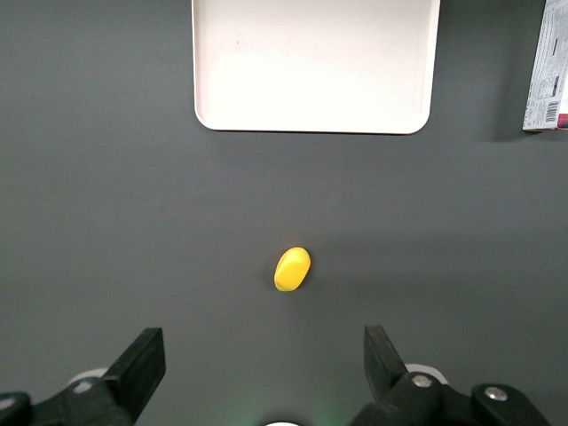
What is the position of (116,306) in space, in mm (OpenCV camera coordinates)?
(-314, 164, 633)

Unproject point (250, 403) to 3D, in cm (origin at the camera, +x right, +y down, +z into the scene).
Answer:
(-7.0, 36.6, 67.5)

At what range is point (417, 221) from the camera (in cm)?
60.0

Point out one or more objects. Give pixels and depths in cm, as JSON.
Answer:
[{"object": "tray", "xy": [315, 62], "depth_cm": 55.6}]

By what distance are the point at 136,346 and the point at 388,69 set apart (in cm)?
55.9

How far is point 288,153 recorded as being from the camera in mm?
581

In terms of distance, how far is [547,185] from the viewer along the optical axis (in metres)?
0.58

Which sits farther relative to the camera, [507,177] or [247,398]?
[247,398]

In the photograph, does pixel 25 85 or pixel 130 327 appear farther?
pixel 130 327

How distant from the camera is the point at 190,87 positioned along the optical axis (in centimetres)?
55.7

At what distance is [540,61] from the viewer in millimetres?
536

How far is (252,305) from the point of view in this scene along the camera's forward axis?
0.63 meters

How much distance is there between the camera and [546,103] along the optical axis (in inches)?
20.56

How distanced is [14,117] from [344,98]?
54.4 cm

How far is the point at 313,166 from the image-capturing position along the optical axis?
58.5 centimetres

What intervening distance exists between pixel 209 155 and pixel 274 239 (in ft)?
0.59

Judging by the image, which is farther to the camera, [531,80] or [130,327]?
[130,327]

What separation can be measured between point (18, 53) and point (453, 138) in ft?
2.35
